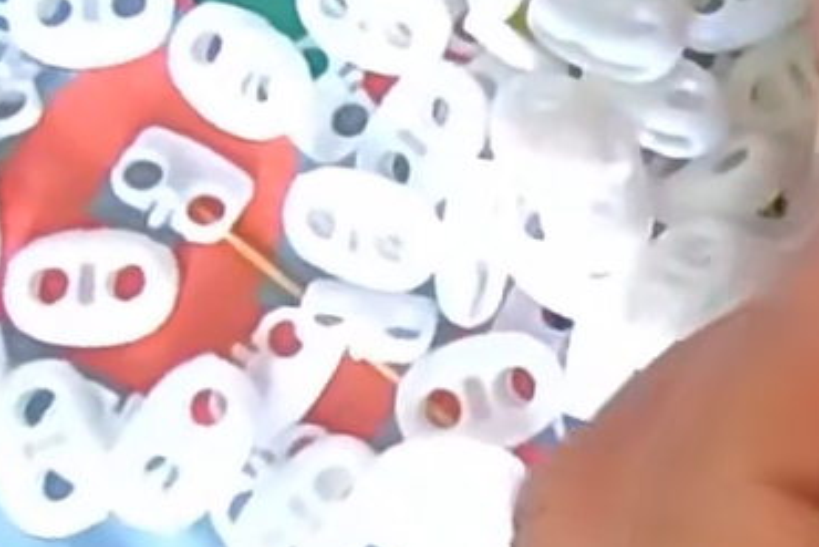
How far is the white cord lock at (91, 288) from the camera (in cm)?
21.2
